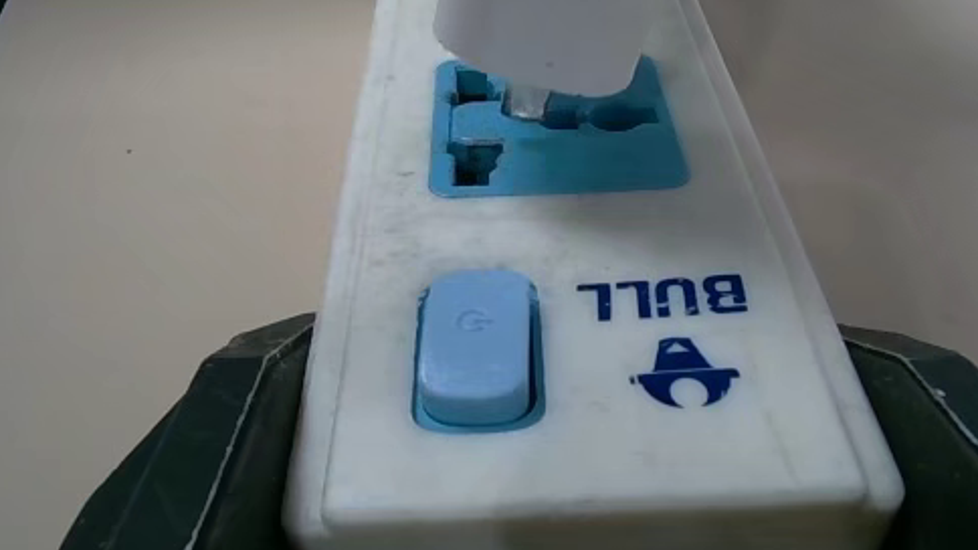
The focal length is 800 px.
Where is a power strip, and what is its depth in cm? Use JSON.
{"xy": [587, 427], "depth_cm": 7.1}
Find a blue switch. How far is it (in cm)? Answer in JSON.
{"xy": [479, 332], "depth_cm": 7.4}
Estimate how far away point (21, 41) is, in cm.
17.4
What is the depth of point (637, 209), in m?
0.087
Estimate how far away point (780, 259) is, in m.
0.083
